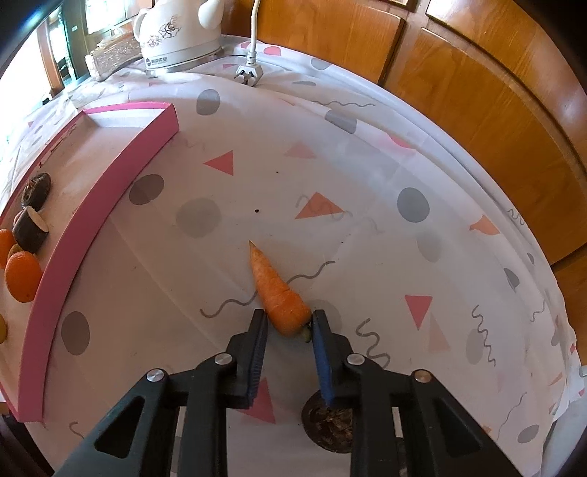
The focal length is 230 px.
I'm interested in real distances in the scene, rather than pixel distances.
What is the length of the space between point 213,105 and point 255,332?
0.704ft

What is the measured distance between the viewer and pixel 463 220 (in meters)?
0.156

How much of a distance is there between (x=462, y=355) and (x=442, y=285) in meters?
0.063

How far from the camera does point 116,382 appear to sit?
0.301ft

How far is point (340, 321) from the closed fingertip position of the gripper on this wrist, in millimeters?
31

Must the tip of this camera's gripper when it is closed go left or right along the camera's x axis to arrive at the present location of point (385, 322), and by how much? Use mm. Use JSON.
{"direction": "right", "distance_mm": 63}

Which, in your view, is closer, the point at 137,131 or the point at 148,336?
the point at 148,336

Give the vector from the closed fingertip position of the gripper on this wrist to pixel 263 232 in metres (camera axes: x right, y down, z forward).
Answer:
(-0.017, -0.052, 0.017)

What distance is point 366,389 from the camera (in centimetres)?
6.0

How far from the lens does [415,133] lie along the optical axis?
0.203 meters

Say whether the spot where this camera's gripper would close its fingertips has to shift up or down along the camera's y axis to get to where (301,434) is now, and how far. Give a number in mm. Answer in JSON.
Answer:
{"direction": "down", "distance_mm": 66}

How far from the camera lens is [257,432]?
0.319 feet

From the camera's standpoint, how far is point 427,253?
0.159m

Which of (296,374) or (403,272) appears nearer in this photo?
(296,374)

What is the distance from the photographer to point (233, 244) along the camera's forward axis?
0.140 meters

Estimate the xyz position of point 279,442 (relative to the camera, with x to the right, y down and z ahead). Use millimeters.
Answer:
(-5, 106, 96)

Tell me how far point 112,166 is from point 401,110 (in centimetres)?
30.7

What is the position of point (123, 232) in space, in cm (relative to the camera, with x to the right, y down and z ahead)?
(-11.8, -1.7, 12.9)

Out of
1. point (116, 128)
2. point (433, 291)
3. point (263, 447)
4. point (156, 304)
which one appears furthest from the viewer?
point (116, 128)

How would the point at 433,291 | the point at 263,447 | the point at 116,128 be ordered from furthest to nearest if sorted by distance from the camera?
1. the point at 116,128
2. the point at 433,291
3. the point at 263,447

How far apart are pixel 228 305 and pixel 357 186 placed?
0.439 feet

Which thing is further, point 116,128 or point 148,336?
point 116,128

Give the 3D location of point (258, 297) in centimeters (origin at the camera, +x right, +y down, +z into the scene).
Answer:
(-1.8, 2.4, 13.0)

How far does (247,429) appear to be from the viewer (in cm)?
9.7

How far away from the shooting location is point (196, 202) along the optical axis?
14.7 centimetres

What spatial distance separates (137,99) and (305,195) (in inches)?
10.29

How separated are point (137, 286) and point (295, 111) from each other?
189 mm
